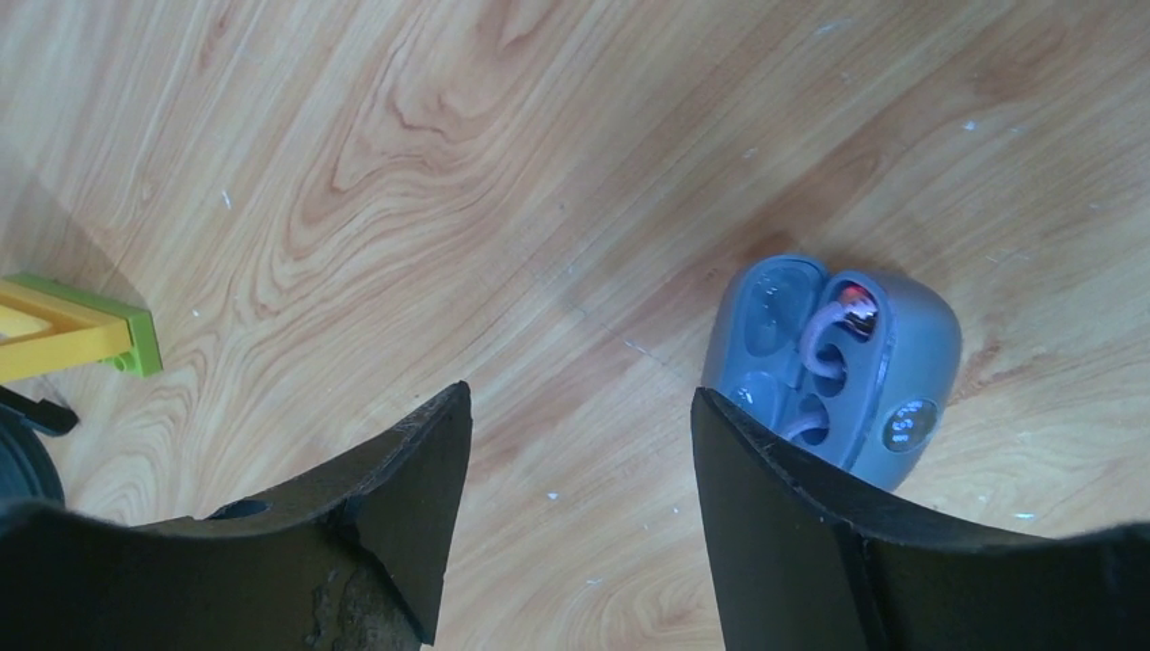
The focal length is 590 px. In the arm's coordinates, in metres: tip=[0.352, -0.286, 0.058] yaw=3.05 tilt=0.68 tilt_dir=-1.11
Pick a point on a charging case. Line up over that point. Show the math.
Charging case: pixel (884, 403)
Spot straight below the gripper: (633, 346)
Offset right in the image ~ 0.070 m
Offset up in the image ~ 0.007 m (as if seen from straight overhead; perspective puts the point's pixel below the landing spot)
Image right, in the arm's axes = (cos(yaw), sin(yaw)) = (cos(3.05), sin(3.05)) = (-0.996, 0.091)
Image up, in the arm's axes = (-sin(yaw), cos(yaw)) = (-0.091, -0.996)
Move = offset right * image right + offset up * image up = 0.070 * (-0.996, 0.091) + 0.007 * (-0.091, -0.996) = (-0.070, -0.001) m
New position = tip + move = (0.352, -0.286) + (-0.070, -0.001) = (0.282, -0.287) m
Length of the move = sqrt((-0.070)**2 + (-0.001)**2) = 0.070 m
Already lined up (within 0.02 m)? 0.070 >= 0.02, so no
